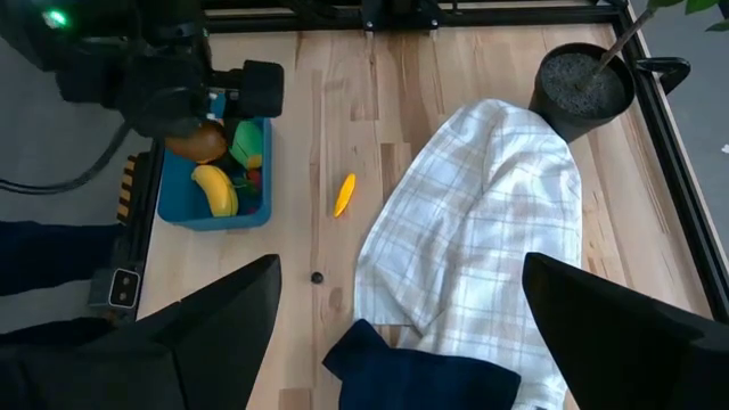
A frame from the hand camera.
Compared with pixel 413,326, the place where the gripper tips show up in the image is higher.
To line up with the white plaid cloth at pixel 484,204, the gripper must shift right.
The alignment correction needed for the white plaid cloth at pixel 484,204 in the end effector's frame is 14 cm right and 12 cm down.
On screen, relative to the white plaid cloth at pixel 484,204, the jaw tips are lower.
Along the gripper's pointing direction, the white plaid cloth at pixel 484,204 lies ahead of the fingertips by 36 cm.
